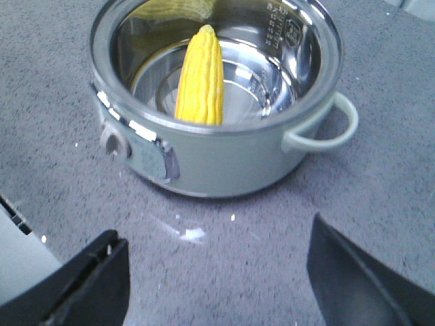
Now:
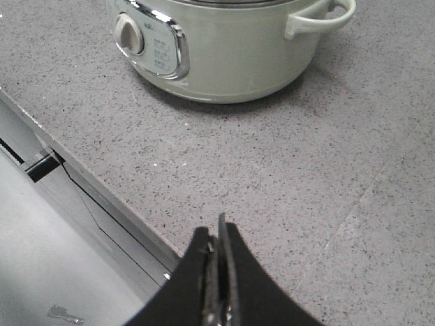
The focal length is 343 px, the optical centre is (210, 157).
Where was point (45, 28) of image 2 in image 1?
[31, 95]
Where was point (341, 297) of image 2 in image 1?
out of view
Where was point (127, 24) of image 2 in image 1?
[113, 135]
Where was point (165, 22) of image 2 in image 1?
[151, 142]
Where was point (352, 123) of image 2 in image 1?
[352, 215]
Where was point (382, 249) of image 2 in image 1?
out of view
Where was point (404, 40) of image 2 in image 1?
[410, 108]
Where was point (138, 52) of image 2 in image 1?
[125, 157]
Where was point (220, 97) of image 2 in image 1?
[212, 195]
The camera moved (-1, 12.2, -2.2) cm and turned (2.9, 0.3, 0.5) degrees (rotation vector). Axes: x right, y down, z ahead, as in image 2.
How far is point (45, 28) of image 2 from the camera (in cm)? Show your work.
Same point in image 1: (31, 95)
Lens distortion: small
Corrected for the turn = (31, 95) rotated by (-2.9, -0.3, -0.5) degrees = (30, 114)
Disparity in y = 114 - 28 = 86 px
Pixels from centre = 114 - 157 = -43 px
Depth = (focal length * move down - pixels from centre * move ahead) / disparity = (343 * 12.2 - (-43) * (-2.2)) / 86 = (4184.6 - 94.6) / 86 = 4090 / 86 = 47.6 cm
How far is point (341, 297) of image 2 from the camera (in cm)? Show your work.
Same point in image 1: out of view, so can't triangulate
Depth by eye ≈ 29.1 cm
